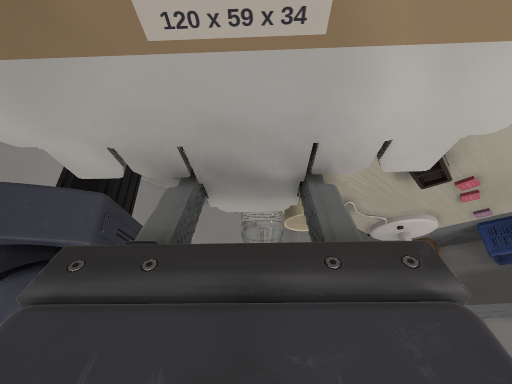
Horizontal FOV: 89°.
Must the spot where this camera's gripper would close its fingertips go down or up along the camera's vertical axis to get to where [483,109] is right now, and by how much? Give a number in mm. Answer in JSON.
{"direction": "up", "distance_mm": 21}

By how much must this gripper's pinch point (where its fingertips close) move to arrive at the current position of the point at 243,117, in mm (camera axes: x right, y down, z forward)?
(-3, -19, -64)

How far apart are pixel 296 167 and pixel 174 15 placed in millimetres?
83

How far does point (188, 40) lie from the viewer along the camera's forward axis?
73mm

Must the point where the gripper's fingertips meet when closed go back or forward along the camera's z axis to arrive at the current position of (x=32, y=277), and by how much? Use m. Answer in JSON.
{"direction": "forward", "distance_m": 0.161}

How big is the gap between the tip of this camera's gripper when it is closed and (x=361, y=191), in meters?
0.44

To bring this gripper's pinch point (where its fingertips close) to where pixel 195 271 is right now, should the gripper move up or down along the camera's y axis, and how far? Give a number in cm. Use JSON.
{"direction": "down", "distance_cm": 3.1}

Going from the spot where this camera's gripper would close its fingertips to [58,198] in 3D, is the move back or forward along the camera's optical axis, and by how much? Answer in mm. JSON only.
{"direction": "forward", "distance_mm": 189}

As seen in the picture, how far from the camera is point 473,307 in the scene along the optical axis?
1.17 m

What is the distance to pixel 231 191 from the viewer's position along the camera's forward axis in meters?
0.15

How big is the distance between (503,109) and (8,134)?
0.644 feet

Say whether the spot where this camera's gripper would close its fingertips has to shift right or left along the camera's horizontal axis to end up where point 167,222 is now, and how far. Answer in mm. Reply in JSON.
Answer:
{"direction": "left", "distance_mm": 35}

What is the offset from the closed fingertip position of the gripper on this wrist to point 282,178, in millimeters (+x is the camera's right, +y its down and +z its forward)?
(17, 3, -24)

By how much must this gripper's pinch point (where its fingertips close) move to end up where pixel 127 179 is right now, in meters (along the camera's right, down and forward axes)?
(-0.357, -0.025, 0.559)

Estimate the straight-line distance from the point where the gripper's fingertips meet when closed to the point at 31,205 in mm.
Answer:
343

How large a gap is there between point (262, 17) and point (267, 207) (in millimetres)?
119

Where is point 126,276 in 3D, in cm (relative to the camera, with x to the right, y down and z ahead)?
(-3.4, 2.2, 6.8)

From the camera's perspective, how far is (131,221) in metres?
0.45

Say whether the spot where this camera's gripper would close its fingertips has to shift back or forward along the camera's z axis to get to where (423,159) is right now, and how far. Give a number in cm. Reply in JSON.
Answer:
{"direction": "back", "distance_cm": 3.9}

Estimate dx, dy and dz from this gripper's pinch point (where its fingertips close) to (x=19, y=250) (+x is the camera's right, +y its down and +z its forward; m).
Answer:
(-0.300, 0.085, 0.166)
